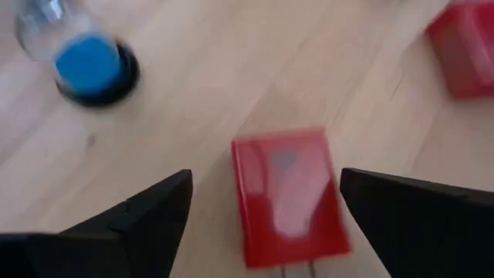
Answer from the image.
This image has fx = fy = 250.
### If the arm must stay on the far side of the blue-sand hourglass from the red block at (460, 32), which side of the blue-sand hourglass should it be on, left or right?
Left

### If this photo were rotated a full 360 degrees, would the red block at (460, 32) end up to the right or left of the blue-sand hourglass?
Right

